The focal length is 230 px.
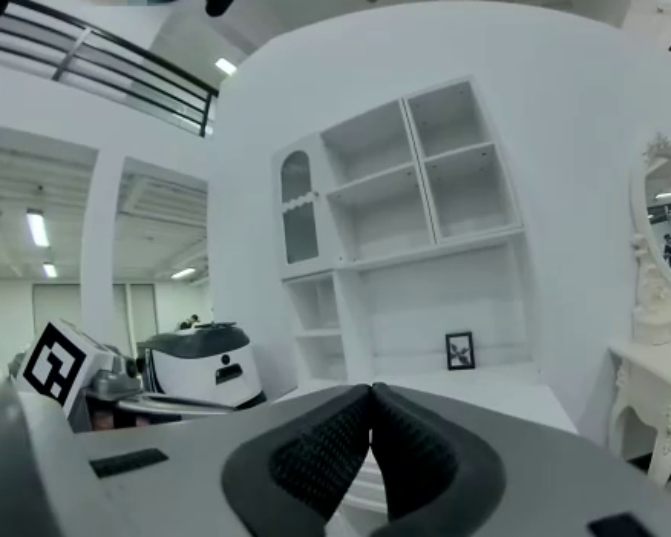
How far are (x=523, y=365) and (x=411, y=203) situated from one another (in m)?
0.867

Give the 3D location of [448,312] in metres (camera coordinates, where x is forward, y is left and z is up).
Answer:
(0.936, -0.492, -0.195)

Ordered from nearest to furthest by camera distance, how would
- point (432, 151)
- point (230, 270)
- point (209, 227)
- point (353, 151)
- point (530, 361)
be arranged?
point (530, 361), point (432, 151), point (353, 151), point (230, 270), point (209, 227)

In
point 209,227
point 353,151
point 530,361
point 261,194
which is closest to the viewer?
point 530,361

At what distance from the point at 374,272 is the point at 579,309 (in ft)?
3.094

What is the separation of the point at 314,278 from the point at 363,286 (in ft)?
0.861

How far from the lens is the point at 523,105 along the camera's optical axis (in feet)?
2.432

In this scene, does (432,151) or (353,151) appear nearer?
(432,151)

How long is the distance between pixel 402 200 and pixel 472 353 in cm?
77.1

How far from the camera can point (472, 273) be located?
34.98 inches

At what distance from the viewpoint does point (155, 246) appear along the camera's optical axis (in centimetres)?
391.8

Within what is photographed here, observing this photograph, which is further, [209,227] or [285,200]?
[209,227]

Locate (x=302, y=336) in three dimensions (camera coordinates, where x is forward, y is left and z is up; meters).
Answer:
(1.103, 0.162, -0.328)

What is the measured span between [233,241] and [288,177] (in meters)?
0.887

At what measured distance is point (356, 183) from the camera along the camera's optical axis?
930 mm

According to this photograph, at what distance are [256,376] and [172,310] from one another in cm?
534.2

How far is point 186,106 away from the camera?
2.167m

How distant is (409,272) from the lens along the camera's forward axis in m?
1.038

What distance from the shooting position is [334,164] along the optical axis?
3.711 feet

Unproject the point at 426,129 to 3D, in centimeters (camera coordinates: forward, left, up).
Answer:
(99.1, -43.4, 69.4)

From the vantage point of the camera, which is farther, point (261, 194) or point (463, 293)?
point (261, 194)

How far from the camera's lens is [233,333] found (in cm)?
132.4

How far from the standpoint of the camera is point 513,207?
0.614m
